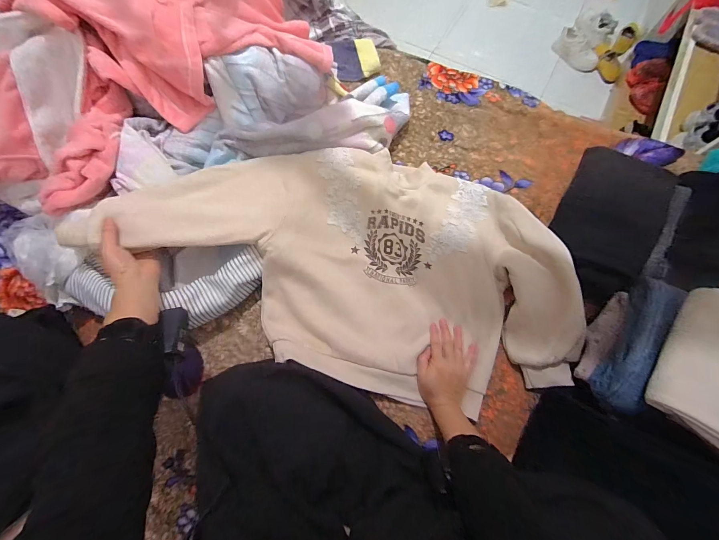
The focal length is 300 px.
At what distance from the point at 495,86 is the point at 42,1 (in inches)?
34.14

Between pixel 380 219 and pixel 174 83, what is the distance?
0.45 m

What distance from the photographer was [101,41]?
0.54 meters

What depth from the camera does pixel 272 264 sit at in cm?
52.1

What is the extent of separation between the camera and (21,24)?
19.81 inches

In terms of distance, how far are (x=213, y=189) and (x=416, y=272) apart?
403 mm

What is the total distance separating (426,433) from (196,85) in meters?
0.76

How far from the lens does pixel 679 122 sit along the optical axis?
0.85 metres

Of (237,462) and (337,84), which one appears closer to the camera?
(237,462)

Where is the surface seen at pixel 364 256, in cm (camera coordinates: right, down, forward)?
(0.9, -2.6, 56.8)

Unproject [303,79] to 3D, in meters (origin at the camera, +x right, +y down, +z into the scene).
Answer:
(-0.113, -0.389, 0.622)

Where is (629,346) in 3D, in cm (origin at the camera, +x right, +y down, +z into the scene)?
(40.8, 11.5, 46.0)

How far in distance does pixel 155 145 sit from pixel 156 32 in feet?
0.64

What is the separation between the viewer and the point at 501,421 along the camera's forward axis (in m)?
0.54

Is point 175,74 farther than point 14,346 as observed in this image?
Yes

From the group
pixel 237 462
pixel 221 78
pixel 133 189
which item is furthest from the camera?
pixel 221 78

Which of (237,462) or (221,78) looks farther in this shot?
(221,78)

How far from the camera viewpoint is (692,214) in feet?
2.20

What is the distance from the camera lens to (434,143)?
706mm

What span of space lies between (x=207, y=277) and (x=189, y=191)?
0.15 m

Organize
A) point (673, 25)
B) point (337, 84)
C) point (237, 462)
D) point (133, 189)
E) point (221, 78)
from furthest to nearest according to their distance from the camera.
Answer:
point (673, 25), point (337, 84), point (221, 78), point (133, 189), point (237, 462)

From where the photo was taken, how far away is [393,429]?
493 millimetres

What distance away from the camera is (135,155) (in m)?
0.54
